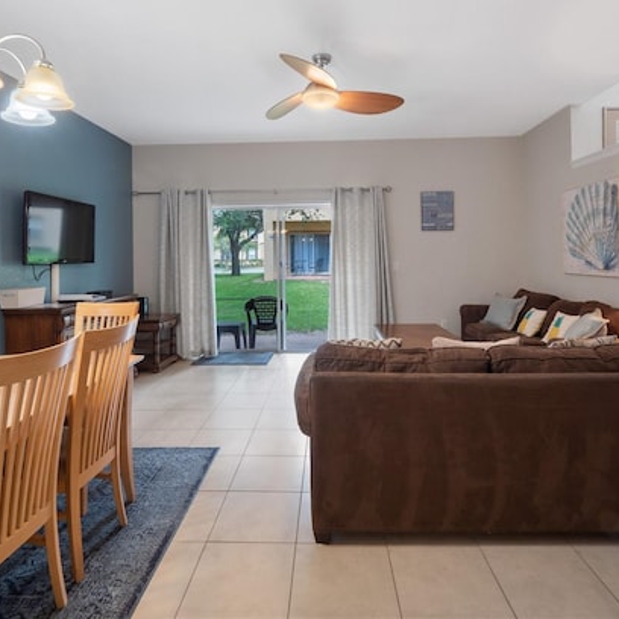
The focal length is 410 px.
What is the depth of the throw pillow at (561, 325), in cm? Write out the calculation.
Opposite edges: (568, 314), (547, 343)
Real span: about 31.8 cm
Span in pixels = sqrt((568 - 547)^2 + (343 - 314)^2) = 36 px
Depth = focal length * real span / span in pixels = 410 * 31.8 / 36 = 362.2 cm
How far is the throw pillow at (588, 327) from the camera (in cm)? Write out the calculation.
Opposite edges: (564, 338), (607, 320)
Real span: about 36.1 cm
Span in pixels = sqrt((607 - 564)^2 + (338 - 320)^2) = 47 px
Depth = focal length * real span / span in pixels = 410 * 36.1 / 47 = 314.9 cm
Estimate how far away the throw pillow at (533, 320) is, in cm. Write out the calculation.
Opposite edges: (537, 308), (525, 336)
Real span: about 30.5 cm
Span in pixels = sqrt((537 - 525)^2 + (336 - 308)^2) = 30 px
Depth = focal length * real span / span in pixels = 410 * 30.5 / 30 = 416.8 cm
